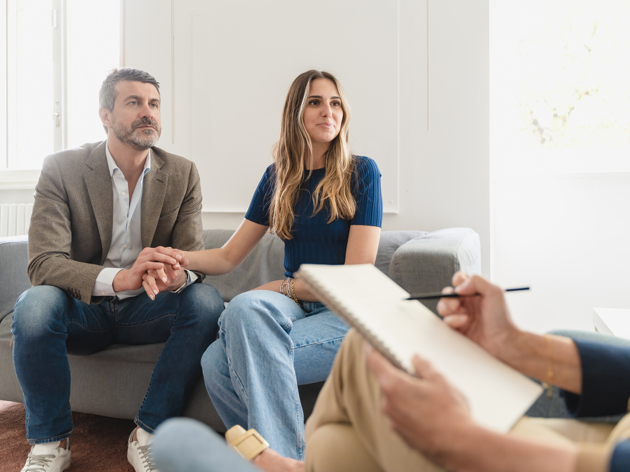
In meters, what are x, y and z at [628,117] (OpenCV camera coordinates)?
(1.37, -0.52, 2.10)

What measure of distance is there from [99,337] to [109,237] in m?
0.35

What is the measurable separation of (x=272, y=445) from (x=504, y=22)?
7.02 ft

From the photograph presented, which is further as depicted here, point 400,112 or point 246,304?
point 400,112

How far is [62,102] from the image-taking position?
3423mm

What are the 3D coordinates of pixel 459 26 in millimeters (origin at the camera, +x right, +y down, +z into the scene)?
(657, -951, 2180)

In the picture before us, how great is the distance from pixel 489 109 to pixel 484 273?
74cm

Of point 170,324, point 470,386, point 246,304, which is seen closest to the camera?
point 470,386

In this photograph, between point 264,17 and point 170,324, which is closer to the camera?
point 170,324

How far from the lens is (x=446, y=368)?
1.82 feet

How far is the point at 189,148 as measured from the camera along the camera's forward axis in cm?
282

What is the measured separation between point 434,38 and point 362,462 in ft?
6.72

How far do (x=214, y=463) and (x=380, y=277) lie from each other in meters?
0.39

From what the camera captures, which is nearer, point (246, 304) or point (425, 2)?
point (246, 304)

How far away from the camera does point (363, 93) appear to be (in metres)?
2.37

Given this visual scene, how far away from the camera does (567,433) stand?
0.62 meters

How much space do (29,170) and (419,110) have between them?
9.60ft

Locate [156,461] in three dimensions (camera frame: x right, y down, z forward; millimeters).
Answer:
(-143, 204, 436)

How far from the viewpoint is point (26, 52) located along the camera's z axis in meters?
3.61

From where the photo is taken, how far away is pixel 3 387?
180 cm

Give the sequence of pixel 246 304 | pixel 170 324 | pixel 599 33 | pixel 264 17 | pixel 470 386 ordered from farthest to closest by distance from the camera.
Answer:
1. pixel 264 17
2. pixel 599 33
3. pixel 170 324
4. pixel 246 304
5. pixel 470 386

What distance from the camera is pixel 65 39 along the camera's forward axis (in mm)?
3426

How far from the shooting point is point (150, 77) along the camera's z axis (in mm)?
1900
